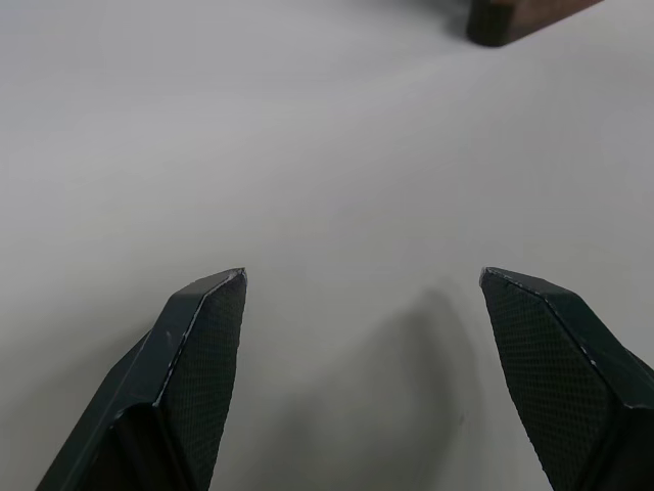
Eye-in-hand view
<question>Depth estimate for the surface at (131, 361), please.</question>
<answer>6.3 centimetres.</answer>
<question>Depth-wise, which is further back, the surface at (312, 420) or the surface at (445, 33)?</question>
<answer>The surface at (445, 33).</answer>
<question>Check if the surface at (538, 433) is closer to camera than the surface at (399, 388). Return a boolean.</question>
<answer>True</answer>
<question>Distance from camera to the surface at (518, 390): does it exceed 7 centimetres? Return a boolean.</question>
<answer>True</answer>
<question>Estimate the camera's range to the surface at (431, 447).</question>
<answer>8.9 centimetres.</answer>
